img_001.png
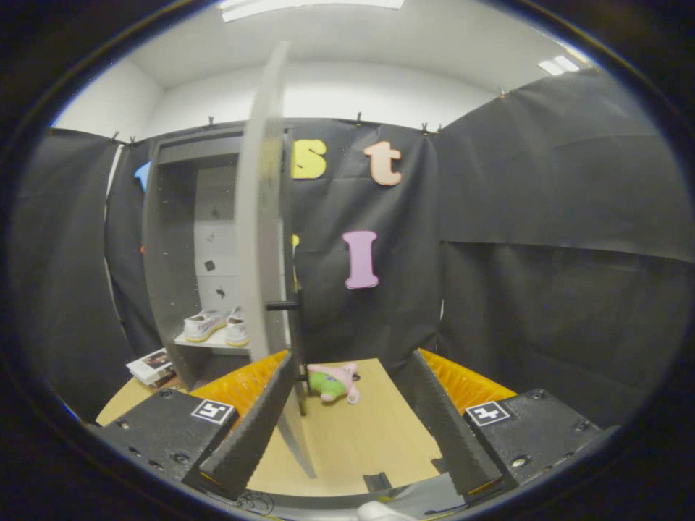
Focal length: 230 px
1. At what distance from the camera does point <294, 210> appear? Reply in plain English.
42.0 inches from the camera.
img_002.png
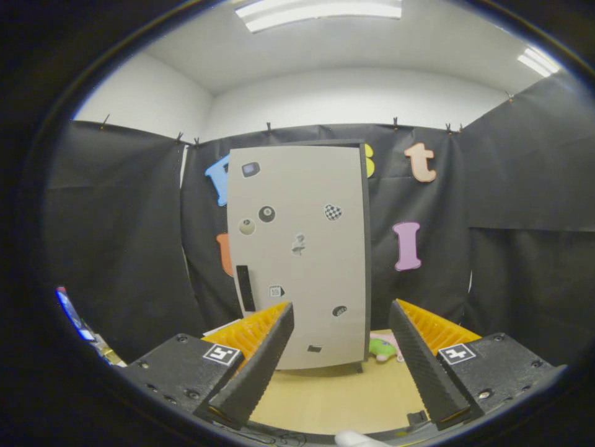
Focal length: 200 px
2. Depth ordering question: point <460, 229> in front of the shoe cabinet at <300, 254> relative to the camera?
No.
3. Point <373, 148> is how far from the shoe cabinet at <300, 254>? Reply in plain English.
I'd say 36.8 inches.
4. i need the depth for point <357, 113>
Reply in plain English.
Close to 42.7 inches.
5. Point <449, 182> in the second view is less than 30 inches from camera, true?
No.
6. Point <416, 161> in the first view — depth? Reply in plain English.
43.7 inches or so.
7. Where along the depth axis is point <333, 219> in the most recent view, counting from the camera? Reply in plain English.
That's 19.9 inches.
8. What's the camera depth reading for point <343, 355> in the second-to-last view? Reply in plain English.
Point <343, 355> in the second-to-last view sits about 45.7 inches away.
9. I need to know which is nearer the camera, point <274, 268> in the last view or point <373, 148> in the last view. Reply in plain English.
The closer one is point <274, 268> in the last view.
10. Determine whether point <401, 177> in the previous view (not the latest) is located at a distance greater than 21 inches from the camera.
Yes.
